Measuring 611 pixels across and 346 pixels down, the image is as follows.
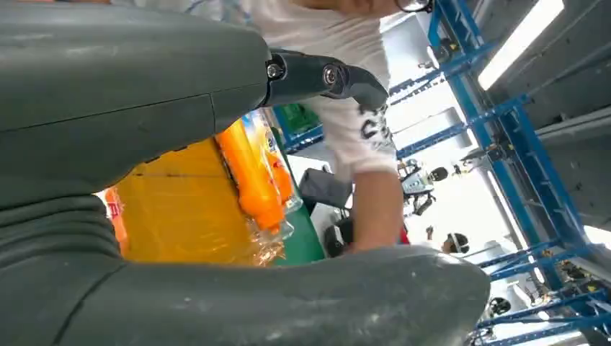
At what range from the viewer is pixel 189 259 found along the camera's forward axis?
0.341 m

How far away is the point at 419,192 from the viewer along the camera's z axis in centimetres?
212.4

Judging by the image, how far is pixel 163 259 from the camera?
0.311 metres
